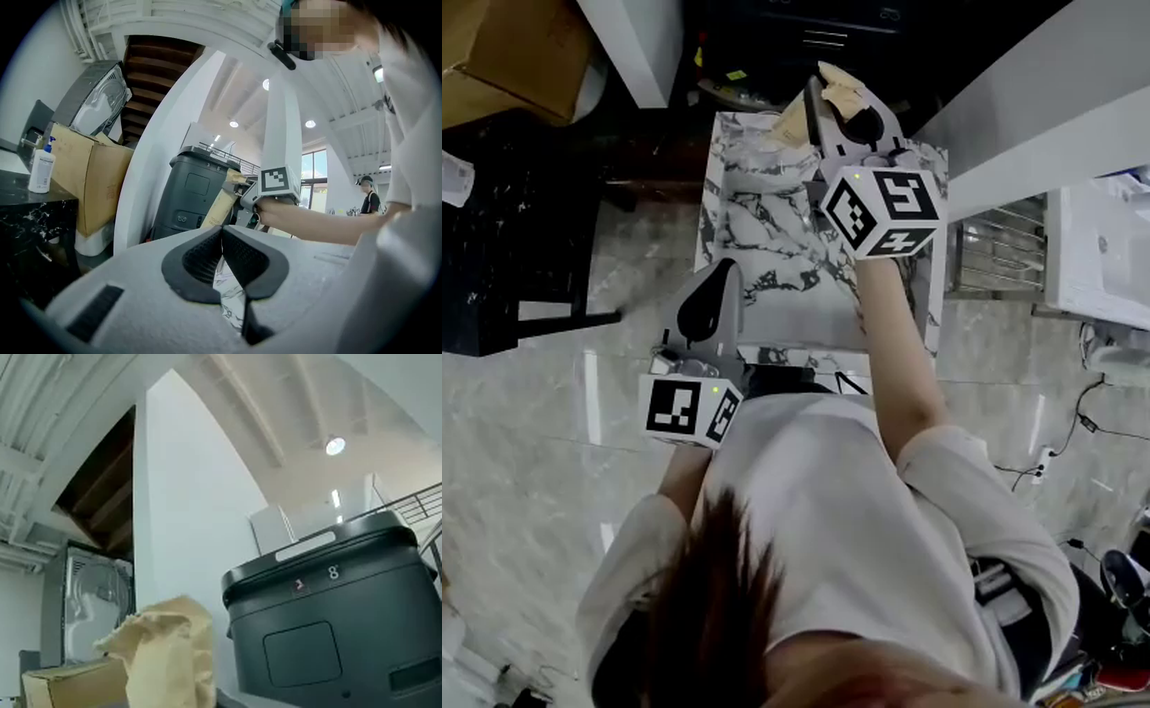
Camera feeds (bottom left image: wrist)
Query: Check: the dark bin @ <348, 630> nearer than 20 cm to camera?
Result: Nope.
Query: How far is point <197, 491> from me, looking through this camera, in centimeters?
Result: 120
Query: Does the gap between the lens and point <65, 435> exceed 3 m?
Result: Nope.
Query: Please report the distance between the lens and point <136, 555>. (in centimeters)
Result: 71
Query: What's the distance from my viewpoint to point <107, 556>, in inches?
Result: 60
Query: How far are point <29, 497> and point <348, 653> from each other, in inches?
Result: 98
